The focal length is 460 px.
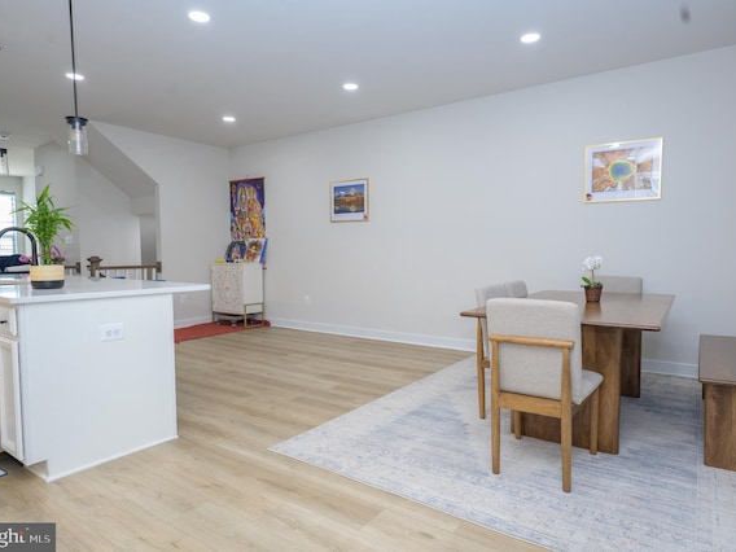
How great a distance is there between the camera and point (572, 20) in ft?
10.3

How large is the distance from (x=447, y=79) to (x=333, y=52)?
1.17 m

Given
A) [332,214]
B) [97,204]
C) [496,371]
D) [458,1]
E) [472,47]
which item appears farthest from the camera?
[97,204]

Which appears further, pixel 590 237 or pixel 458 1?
pixel 590 237

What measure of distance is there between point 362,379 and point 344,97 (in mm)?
2869

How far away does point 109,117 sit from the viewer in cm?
555

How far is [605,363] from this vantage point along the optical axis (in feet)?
8.03

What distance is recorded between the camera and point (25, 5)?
9.91 ft

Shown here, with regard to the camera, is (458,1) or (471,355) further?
(471,355)

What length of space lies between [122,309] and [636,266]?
398 centimetres

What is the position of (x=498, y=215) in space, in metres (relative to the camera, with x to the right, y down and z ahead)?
(1.34, -0.62, 4.71)

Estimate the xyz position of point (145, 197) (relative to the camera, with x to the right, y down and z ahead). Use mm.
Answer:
(-3409, -1204, 7190)

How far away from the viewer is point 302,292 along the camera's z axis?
255 inches

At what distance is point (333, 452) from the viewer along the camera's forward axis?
2575mm

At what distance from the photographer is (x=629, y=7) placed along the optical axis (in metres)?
2.96

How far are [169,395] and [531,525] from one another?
82.6 inches

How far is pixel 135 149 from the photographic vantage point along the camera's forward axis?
6132 mm

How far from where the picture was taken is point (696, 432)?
2705mm

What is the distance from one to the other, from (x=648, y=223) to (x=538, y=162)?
44.9 inches

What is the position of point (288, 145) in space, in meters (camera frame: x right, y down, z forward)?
(-1.11, -1.82, 6.50)

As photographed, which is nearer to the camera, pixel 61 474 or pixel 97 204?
pixel 61 474

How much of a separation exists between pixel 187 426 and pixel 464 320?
3.01 m

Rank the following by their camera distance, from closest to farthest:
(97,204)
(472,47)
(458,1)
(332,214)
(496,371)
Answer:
(496,371) → (458,1) → (472,47) → (332,214) → (97,204)
